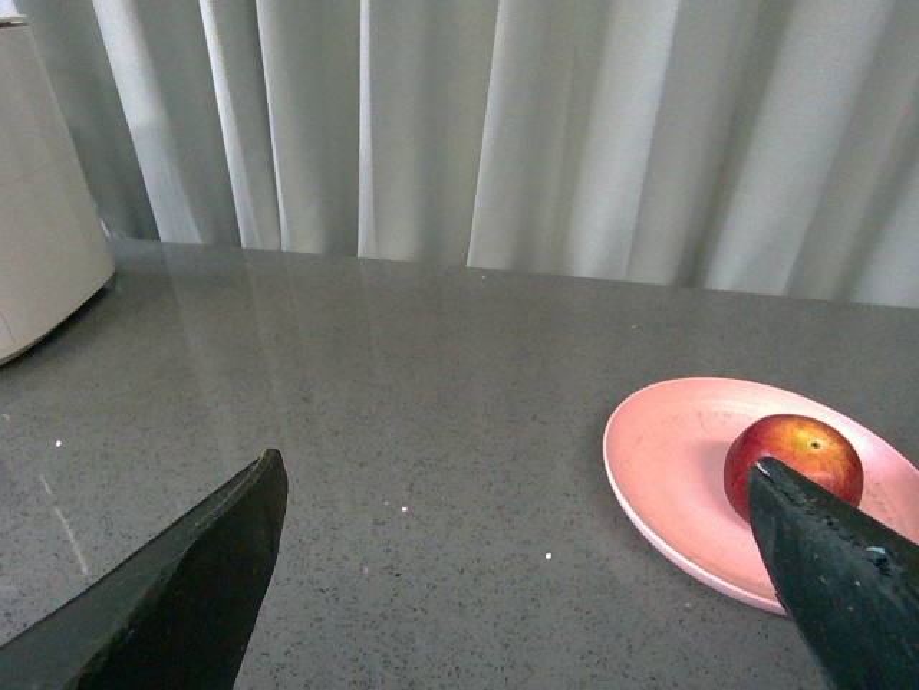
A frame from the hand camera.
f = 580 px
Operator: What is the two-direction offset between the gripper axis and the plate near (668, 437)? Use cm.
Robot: Right: 16.4 cm, down: 22.6 cm.
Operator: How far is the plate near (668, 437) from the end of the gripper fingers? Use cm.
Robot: 40.6 cm.
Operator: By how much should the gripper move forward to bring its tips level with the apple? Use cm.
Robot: 20.8 cm.
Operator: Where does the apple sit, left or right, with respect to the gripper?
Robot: Right.
